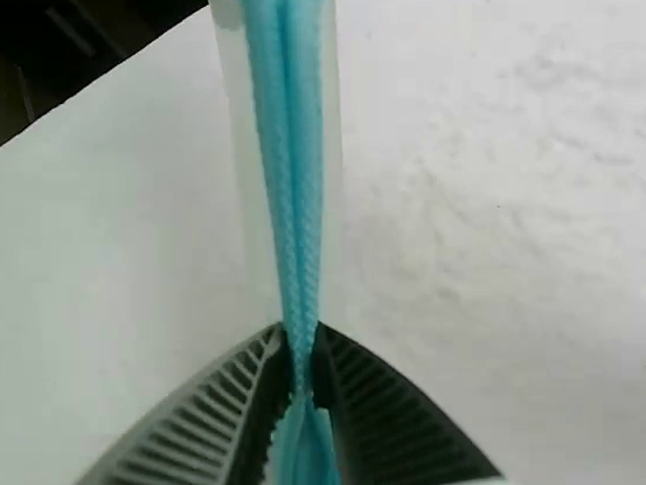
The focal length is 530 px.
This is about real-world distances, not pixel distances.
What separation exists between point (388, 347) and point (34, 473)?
21.4cm

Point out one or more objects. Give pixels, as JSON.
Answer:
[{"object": "pouch", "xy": [287, 145]}]

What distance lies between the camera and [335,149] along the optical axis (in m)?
0.312

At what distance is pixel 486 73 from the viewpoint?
0.299 meters

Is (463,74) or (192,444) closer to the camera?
(192,444)

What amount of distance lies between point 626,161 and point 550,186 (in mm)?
36

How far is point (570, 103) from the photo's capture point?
27.5 cm

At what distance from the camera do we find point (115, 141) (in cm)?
38.7

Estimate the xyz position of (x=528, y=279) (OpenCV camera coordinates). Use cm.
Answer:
(9.7, 1.8, 25.1)

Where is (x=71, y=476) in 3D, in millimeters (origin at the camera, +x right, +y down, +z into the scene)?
(-137, 127, 293)

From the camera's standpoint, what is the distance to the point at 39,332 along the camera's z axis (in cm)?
34.0

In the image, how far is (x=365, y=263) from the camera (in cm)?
28.0

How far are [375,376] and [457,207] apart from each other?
0.182 metres

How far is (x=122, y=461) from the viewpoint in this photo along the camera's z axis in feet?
0.284

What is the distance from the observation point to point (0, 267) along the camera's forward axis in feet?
1.230

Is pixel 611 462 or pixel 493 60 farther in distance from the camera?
pixel 493 60

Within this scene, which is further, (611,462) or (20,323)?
(20,323)

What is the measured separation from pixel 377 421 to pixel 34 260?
34.1cm
